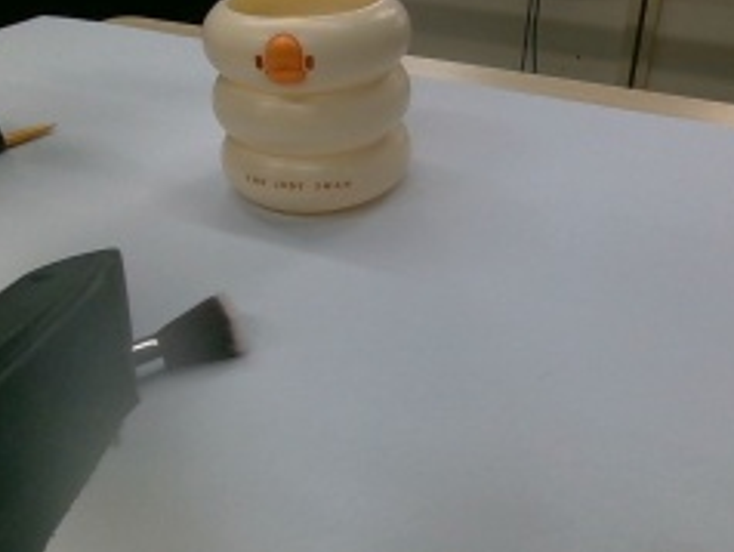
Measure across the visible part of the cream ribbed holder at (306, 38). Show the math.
True span ≈ 9.6 cm
Opposite edges: (214, 97), (408, 97)
Span in the image = 408 - 214 = 194 px
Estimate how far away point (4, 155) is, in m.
0.417
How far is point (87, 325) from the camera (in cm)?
7.8
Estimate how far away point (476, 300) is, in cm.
28.5
